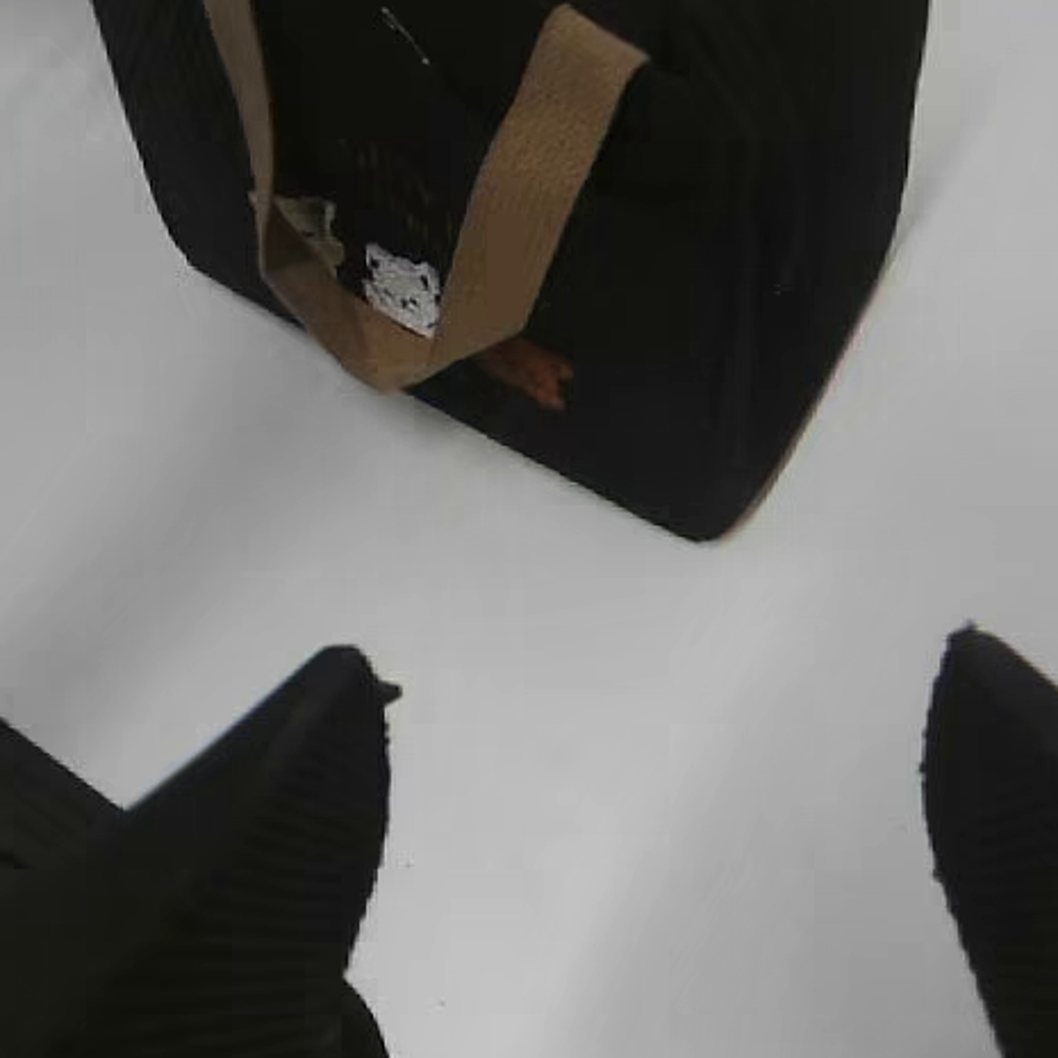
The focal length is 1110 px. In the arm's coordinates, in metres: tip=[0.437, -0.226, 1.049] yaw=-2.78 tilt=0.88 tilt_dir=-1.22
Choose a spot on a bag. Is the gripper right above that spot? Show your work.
Bag: pixel (554, 226)
Going straight down, the gripper lands at: (650, 941)
Error right in the picture ≈ -0.025 m
Error up in the picture ≈ 0.172 m
Picture right, in the arm's axes = (cos(yaw), sin(yaw)) = (cos(-2.78), sin(-2.78)) = (-0.935, -0.354)
Picture up, in the arm's axes = (-sin(yaw), cos(yaw)) = (0.354, -0.935)
Move = error right × picture right + error up × picture up = -0.025 × (-0.935, -0.354) + 0.172 × (0.354, -0.935) = (0.084, -0.152) m
Target = tip + move = (0.437, -0.226) + (0.084, -0.152) = (0.521, -0.378) m
Distance to move = √(0.084² + (-0.152)²) = 0.174 m
Lined up (within 0.02 m)? 0.174 ≥ 0.02, so no
